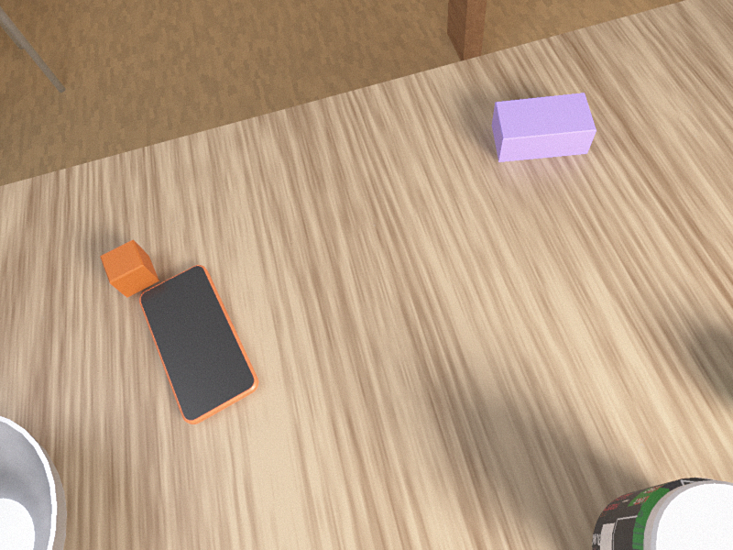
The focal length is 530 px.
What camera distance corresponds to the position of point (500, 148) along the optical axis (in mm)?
521

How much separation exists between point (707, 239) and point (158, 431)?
1.682 feet

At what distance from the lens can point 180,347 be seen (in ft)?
1.545

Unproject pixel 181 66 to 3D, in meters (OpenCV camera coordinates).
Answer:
(-0.724, -0.818, 2.062)

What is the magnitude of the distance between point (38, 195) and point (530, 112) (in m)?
0.534

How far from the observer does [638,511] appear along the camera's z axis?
1.000 ft

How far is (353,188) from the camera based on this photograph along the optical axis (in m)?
0.542

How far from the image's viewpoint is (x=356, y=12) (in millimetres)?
2099

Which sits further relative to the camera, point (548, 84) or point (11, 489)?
point (548, 84)

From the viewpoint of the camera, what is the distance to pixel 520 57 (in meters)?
0.601

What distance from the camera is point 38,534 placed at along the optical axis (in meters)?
0.414

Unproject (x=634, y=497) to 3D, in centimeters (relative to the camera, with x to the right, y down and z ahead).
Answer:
(17.1, 14.2, 33.5)

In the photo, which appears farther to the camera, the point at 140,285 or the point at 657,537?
the point at 140,285

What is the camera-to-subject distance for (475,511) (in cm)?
39.3

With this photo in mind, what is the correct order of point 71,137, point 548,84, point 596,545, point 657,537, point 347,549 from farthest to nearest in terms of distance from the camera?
1. point 71,137
2. point 548,84
3. point 347,549
4. point 596,545
5. point 657,537

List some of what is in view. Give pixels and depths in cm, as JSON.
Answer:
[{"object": "phone", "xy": [197, 345], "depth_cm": 47.0}, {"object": "cube", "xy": [129, 269], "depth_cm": 48.4}, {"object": "block", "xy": [542, 127], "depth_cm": 50.8}]

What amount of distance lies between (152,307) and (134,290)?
3.0 centimetres

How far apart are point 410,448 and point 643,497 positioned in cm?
16.7
